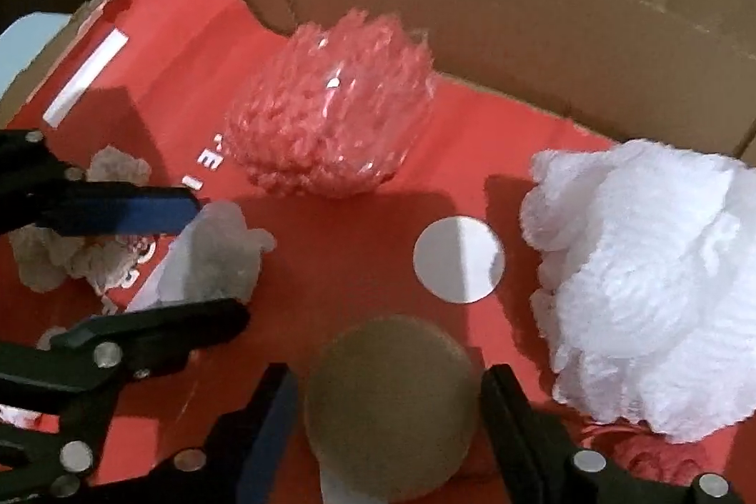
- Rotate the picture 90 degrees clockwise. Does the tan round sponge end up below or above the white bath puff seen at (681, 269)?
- above
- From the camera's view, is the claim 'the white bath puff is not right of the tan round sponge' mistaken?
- yes
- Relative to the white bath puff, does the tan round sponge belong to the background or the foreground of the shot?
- the background
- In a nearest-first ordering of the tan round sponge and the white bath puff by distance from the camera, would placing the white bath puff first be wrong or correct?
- correct
